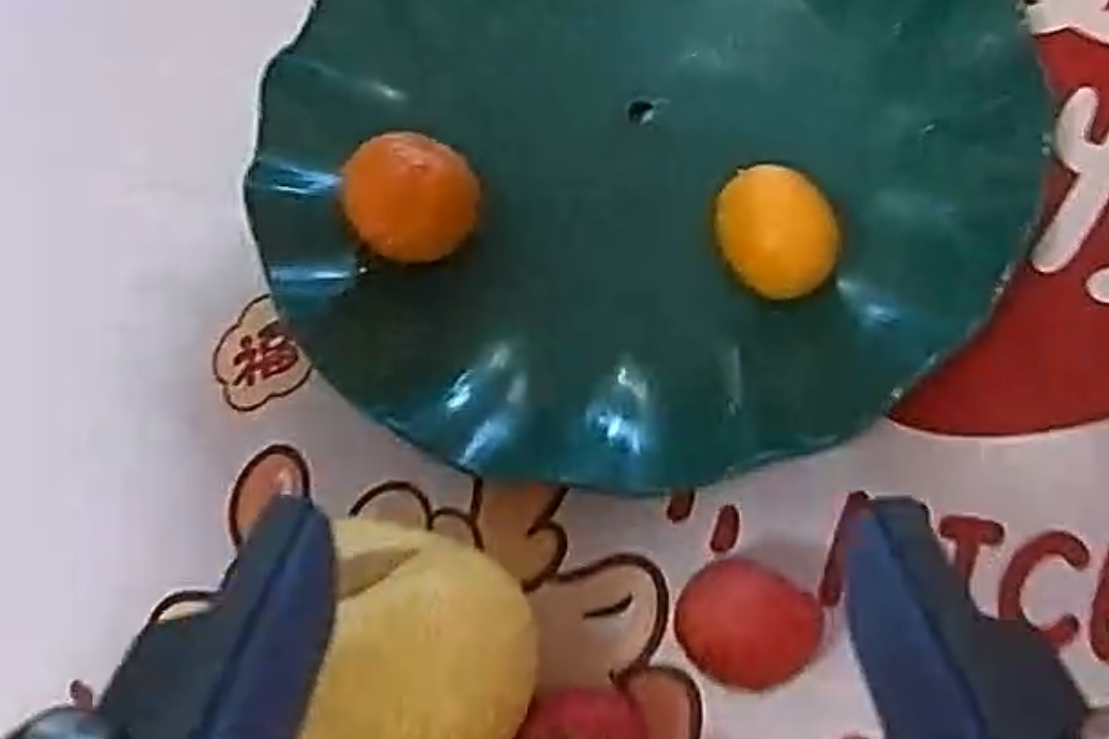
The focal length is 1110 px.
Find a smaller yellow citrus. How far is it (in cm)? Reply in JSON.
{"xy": [774, 229], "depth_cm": 28.7}
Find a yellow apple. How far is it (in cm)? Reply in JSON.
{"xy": [433, 676], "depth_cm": 21.6}
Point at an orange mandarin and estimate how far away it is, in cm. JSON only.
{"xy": [410, 198], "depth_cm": 30.6}
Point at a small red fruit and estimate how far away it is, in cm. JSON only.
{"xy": [751, 622], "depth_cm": 24.0}
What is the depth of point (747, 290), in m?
0.306
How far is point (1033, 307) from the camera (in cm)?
29.5
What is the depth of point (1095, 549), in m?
0.259
